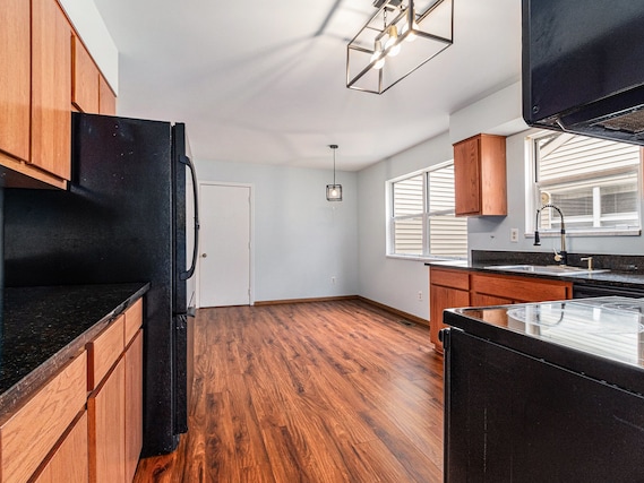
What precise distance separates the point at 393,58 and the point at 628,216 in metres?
1.98

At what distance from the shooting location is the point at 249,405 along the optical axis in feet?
7.77

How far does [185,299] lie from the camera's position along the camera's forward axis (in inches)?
74.8

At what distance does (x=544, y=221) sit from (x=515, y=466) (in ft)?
9.27

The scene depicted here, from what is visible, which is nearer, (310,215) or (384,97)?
(384,97)

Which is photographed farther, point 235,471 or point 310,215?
point 310,215

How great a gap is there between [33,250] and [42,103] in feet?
2.35

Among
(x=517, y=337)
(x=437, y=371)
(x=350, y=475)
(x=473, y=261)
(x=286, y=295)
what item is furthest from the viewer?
(x=286, y=295)

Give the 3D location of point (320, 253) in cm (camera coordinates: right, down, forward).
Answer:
(-2, 21, 610)

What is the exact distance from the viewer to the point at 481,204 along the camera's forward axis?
3203 mm

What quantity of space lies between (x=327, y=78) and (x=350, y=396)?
238 cm

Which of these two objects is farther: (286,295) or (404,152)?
(286,295)

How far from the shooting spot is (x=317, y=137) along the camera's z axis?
4.33 meters

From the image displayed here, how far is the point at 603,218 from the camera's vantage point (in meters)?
2.64

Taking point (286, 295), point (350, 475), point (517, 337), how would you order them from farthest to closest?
point (286, 295) > point (350, 475) > point (517, 337)

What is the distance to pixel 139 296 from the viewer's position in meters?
1.63

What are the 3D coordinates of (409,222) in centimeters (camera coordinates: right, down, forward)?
(125, -28, 509)

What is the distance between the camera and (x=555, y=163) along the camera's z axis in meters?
2.98

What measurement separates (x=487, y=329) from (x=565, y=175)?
2.71 m

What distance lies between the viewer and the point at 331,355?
3314mm

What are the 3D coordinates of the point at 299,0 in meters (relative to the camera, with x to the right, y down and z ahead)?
(-0.12, -1.29, 1.90)

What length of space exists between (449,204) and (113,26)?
3640mm

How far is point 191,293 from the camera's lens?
2218 mm
